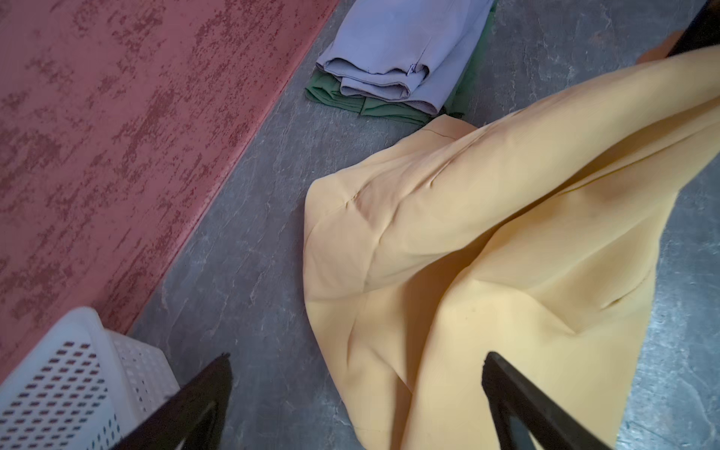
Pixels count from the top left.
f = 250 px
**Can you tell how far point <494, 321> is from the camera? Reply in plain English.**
The distance from the camera to point <494, 321> is 18.5 centimetres.

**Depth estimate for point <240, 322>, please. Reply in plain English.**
The image puts point <240, 322> at a depth of 32.9 centimetres.

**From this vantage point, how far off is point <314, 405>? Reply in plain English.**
Point <314, 405> sits 26.8 centimetres from the camera.

